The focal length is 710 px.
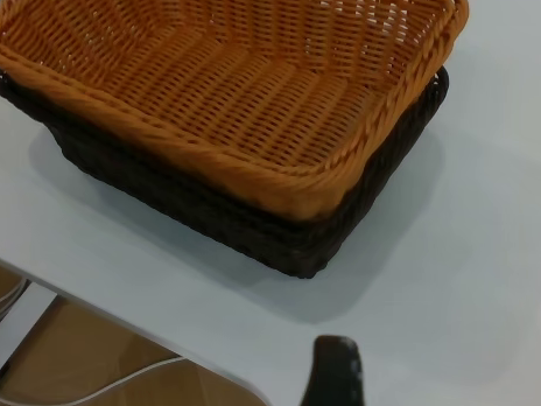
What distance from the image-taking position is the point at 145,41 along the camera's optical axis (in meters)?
0.593

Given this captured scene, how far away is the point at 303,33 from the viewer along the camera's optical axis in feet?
1.781

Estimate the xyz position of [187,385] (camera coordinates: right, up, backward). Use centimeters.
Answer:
(-15.3, -33.5, -131.0)

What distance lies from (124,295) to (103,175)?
9.6 centimetres

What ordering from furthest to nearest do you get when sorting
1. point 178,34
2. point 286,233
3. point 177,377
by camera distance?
point 177,377 > point 178,34 > point 286,233

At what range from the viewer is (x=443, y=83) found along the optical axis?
47.2 cm

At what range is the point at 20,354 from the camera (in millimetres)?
1362

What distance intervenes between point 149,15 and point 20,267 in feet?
0.756

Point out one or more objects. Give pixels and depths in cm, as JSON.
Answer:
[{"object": "brown basket", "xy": [237, 57], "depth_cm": 57.8}, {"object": "black basket", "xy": [285, 231], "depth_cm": 42.5}]

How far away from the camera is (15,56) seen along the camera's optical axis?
461 mm

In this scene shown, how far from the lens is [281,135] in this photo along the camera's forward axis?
0.530 meters

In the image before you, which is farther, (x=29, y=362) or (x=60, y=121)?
(x=29, y=362)

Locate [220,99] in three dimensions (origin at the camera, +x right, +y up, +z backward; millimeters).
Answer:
(-39, 81, -555)

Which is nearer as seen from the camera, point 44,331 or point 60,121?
point 60,121

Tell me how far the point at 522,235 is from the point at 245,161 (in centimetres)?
24.0

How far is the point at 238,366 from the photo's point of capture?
1.569 feet

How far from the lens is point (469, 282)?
1.647ft

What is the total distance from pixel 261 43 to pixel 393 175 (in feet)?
0.492
